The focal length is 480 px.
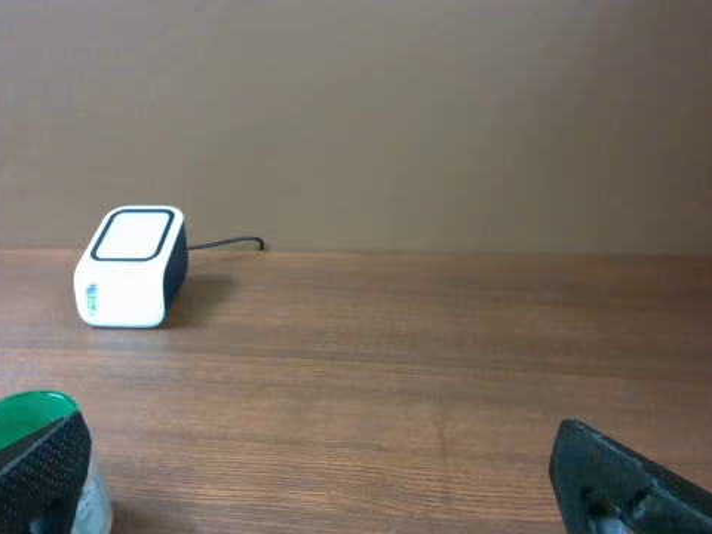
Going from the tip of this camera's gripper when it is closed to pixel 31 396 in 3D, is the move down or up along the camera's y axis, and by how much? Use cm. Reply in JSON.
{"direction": "down", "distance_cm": 3.5}

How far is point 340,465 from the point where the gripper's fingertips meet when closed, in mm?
249

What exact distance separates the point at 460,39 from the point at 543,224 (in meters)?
0.249

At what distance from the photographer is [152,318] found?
1.504ft

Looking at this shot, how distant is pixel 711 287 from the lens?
0.571 meters

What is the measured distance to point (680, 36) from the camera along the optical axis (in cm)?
52.8

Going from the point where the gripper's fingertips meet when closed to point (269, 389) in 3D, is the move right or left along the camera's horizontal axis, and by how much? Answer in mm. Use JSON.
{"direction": "left", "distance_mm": 64}

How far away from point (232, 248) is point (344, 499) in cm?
41.7

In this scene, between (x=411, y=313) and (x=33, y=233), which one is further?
(x=33, y=233)

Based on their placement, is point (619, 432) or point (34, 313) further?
point (34, 313)

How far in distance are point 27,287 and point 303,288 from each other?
1.080ft

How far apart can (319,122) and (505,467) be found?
1.356 feet

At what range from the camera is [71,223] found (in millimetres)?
626

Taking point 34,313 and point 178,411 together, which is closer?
point 178,411

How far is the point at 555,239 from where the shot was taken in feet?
2.086

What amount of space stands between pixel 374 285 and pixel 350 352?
13.4 centimetres

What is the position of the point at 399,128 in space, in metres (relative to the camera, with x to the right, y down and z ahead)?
(0.050, -0.163, 0.570)

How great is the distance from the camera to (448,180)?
59.9 cm

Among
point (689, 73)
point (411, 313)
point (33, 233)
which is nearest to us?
point (411, 313)

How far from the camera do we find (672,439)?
14.00 inches

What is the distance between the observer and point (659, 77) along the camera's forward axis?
0.547 m

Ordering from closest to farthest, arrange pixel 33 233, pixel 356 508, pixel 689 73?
1. pixel 356 508
2. pixel 689 73
3. pixel 33 233

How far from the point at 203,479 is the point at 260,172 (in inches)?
15.22

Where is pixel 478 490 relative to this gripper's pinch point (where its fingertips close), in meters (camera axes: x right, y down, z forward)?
(0.084, 0.107, 0.215)

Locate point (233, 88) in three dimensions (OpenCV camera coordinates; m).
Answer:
(-0.143, -0.208, 0.549)

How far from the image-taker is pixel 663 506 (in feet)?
0.225

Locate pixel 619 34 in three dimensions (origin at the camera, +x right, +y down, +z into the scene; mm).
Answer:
(278, -246, 526)
